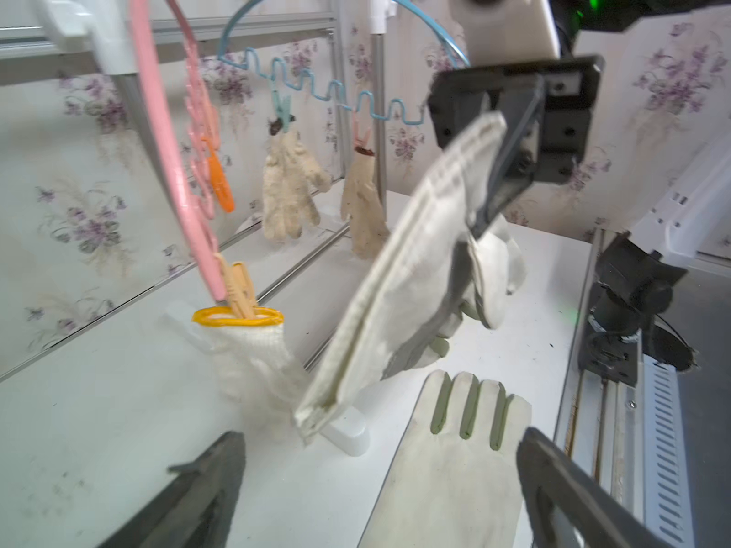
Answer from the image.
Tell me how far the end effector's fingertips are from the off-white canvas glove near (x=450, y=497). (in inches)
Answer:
About 11 in.
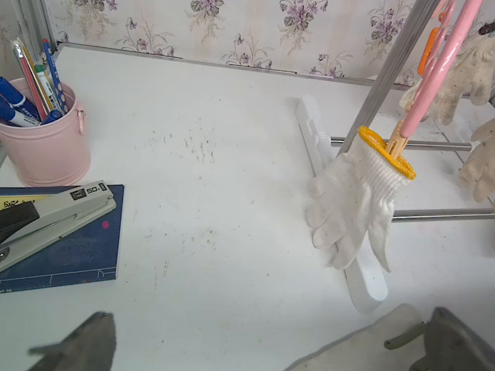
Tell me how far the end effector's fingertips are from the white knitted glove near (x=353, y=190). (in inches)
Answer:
About 12 in.
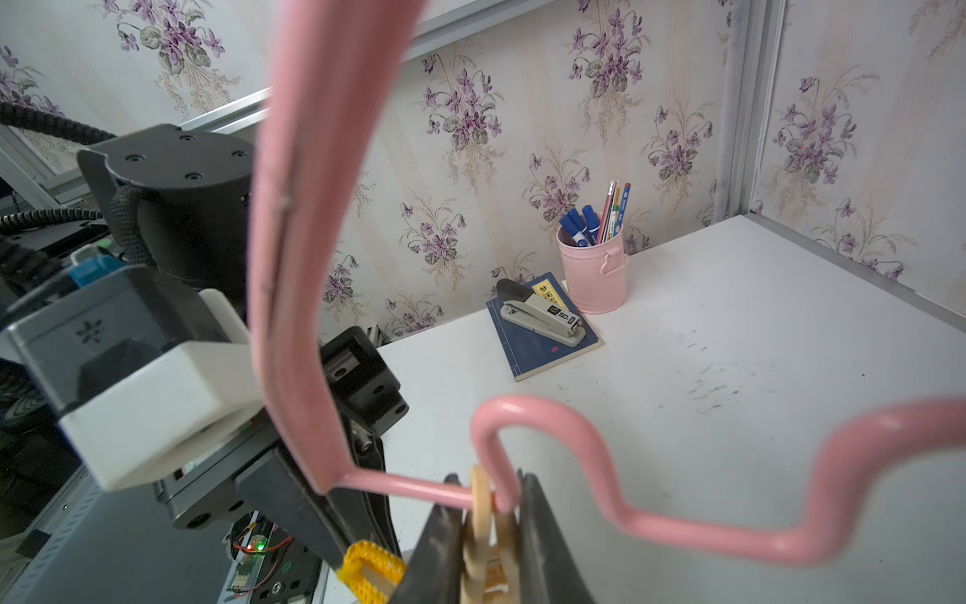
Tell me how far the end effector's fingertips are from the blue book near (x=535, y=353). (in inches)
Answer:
About 16 in.
